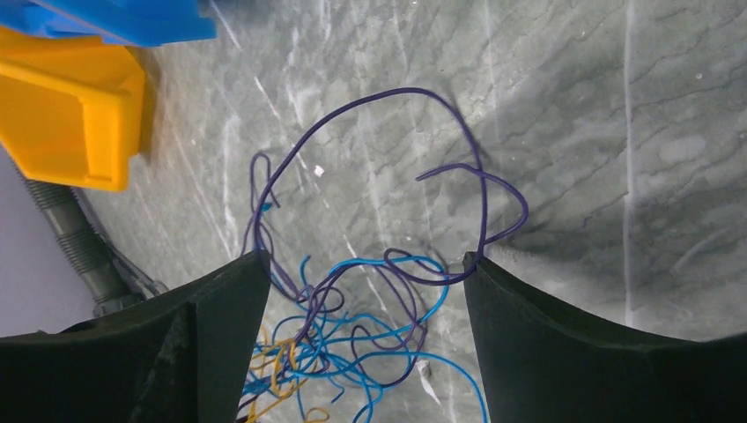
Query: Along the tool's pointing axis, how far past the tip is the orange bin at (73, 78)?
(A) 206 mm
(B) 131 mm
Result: (B)
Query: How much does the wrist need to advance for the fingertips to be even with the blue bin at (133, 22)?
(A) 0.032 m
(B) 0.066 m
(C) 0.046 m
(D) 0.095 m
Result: (B)
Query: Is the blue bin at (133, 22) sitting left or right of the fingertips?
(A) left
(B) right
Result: (A)
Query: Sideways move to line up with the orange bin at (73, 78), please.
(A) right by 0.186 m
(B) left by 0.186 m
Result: (B)
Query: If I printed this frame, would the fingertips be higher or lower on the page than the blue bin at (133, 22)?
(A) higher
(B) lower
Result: (B)
